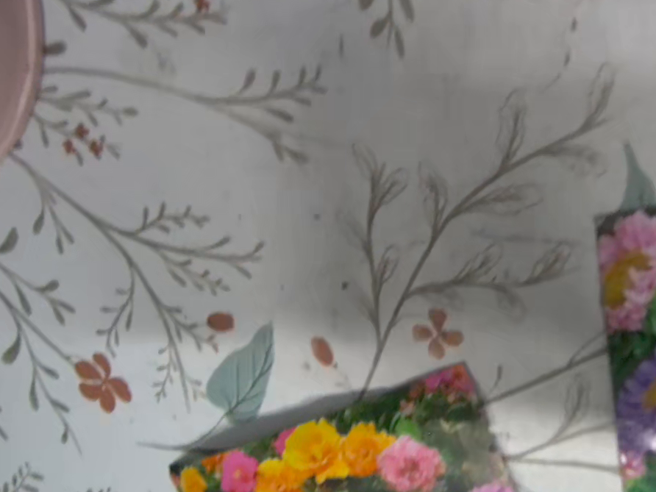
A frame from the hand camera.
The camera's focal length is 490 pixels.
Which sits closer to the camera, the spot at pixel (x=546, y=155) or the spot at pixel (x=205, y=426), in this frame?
spot at pixel (x=546, y=155)
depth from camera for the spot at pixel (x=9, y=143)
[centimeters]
16.7
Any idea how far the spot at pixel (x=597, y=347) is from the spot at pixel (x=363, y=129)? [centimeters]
7.4
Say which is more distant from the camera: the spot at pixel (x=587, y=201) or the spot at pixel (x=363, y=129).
spot at pixel (x=363, y=129)
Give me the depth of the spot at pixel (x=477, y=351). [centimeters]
11.9
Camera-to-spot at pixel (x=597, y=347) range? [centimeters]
10.4
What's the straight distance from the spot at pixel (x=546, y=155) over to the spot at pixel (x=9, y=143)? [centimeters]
14.7
